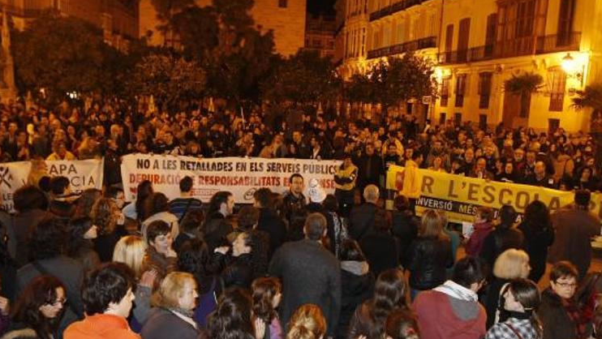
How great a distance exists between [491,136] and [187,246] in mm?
17212

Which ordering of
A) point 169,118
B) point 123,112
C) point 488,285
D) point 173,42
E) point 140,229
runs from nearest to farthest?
point 488,285 → point 140,229 → point 169,118 → point 123,112 → point 173,42

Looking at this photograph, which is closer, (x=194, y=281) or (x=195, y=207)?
(x=194, y=281)

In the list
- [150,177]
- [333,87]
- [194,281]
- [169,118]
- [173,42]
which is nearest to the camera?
[194,281]

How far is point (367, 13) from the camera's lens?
54.3 m

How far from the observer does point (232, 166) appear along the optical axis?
12.0m

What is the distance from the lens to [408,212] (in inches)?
284

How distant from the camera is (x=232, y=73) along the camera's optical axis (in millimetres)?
40513

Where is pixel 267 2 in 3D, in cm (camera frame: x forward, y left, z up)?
(5073, 286, 1418)

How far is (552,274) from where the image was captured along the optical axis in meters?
4.42

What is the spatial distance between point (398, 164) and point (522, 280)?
8712 mm

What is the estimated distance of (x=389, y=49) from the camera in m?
48.7

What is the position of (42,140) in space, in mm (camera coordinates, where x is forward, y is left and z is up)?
(12786, 5555, 618)

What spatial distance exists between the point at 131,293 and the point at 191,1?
44.2 meters

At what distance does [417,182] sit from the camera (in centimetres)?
1153

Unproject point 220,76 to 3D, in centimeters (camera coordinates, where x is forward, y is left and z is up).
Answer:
(3995, 542, 623)

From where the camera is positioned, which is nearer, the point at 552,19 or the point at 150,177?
the point at 150,177

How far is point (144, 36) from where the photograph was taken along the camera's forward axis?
153ft

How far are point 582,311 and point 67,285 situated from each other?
13.1ft

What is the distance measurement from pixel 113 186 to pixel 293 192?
8.17 ft

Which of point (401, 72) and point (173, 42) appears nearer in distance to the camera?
point (401, 72)

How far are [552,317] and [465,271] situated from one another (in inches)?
27.7

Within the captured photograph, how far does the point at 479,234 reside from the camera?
21.4 ft
